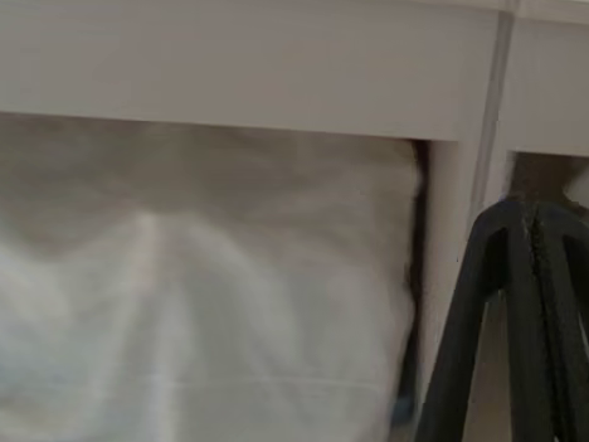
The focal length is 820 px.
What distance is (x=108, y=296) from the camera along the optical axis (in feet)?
2.394

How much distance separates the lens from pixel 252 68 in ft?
1.575

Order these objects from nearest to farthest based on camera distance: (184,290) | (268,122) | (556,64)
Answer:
(556,64) < (268,122) < (184,290)

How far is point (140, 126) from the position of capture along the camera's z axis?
821mm

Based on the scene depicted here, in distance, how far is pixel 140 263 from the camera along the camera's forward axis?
0.718 m

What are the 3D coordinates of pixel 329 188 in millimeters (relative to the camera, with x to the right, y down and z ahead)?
(35, -30, 751)

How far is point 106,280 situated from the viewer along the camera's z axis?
72.7cm

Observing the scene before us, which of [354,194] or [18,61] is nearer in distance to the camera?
[18,61]

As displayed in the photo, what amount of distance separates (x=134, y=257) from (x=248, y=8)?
318 millimetres

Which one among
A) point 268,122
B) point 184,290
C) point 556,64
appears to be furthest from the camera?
point 184,290

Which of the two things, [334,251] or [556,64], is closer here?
[556,64]

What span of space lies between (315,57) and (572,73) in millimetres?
145

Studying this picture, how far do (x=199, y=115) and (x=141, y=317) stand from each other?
0.896ft

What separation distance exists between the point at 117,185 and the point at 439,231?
28.9cm

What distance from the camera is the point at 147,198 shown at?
72.6 cm

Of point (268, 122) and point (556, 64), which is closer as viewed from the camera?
point (556, 64)

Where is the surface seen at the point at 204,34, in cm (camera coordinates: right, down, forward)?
(-4.5, -10.0, 46.8)

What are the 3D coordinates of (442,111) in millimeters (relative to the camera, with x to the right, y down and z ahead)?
(89, -65, 485)

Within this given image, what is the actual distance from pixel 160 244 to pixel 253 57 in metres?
0.276

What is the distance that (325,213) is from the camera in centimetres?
74.1

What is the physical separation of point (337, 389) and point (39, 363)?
260 mm

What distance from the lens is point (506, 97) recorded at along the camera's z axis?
1.551 feet

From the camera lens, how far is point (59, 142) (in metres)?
0.808
